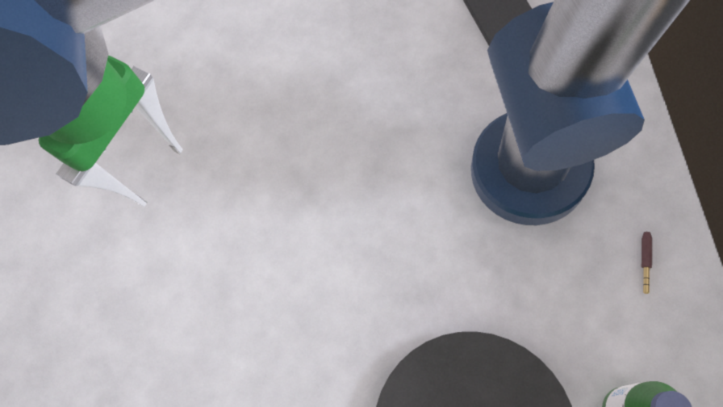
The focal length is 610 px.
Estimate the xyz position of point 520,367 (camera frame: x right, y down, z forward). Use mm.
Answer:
(170, 177, 661)

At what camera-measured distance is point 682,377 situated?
2.145ft

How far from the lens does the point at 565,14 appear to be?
447 mm

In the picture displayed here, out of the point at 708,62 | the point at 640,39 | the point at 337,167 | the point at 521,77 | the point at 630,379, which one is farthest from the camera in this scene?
the point at 708,62

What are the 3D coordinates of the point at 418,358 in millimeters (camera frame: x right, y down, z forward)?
(62, 169, 671)

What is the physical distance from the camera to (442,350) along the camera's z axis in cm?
67.3

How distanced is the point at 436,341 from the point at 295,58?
16.65 inches

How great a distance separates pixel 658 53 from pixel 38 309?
4.202 ft

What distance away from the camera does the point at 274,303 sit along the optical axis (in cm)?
72.7

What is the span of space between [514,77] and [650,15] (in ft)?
0.49

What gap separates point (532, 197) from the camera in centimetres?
70.1

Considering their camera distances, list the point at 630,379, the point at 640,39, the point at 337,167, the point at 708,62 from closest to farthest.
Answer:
the point at 640,39
the point at 630,379
the point at 337,167
the point at 708,62

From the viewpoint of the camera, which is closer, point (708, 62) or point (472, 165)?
point (472, 165)

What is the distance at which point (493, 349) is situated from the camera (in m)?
0.67

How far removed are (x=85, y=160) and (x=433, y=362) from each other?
0.42 metres

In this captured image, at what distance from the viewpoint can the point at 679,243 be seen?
0.70 meters

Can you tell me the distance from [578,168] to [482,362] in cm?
24.6

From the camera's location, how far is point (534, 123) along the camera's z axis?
1.710ft

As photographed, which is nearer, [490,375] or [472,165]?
[490,375]

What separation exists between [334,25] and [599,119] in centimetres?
45.6

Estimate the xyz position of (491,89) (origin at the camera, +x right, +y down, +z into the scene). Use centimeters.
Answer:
(16.8, -14.7, 79.1)

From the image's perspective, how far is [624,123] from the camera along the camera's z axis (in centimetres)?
51.7

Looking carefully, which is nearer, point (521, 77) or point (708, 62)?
point (521, 77)
